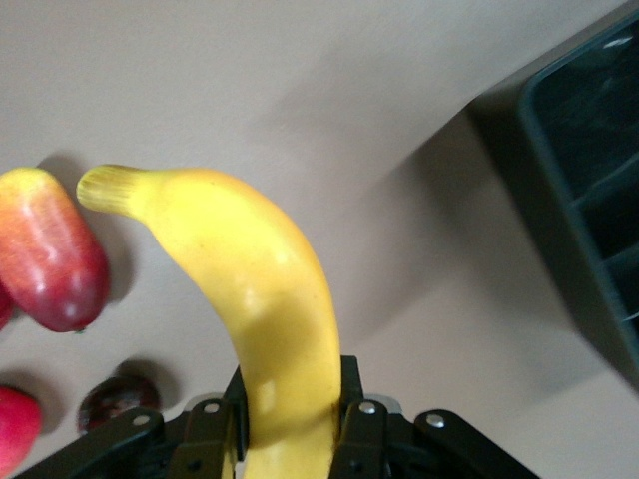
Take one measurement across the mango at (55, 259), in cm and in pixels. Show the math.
True size ≈ 11.1 cm
Endpoints: (55, 178), (55, 331)
Size in pixels = 331 - 178 = 153 px
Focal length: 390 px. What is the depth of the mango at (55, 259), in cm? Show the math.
Depth = focal length × true size / size in pixels = 390 × 11.1 / 153 = 28.3 cm
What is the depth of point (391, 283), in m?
0.312
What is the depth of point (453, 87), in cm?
26.7
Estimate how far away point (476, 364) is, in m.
0.334
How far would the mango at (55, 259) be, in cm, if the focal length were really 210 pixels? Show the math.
Depth = focal length × true size / size in pixels = 210 × 11.1 / 153 = 15.2 cm
